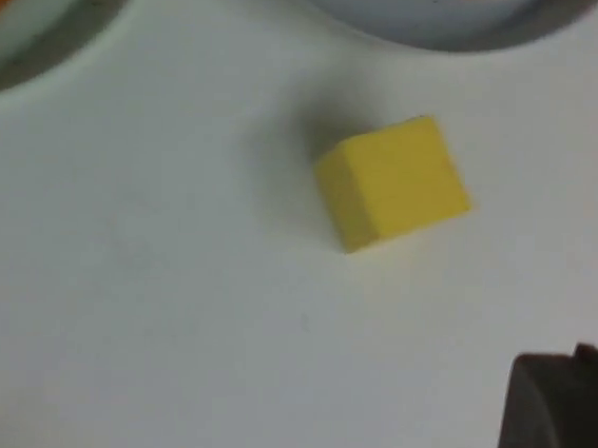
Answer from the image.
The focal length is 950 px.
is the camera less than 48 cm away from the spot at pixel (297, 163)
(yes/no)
yes
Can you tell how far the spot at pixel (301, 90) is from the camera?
35.4 cm
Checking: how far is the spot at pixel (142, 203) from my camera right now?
33.0 cm
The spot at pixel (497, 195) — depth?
36.7 cm
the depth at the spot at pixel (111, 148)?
33.1 cm
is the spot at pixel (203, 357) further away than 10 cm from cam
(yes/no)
yes
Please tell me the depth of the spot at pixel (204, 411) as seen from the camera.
32.2 cm
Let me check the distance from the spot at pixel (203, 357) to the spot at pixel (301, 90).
10.6 cm
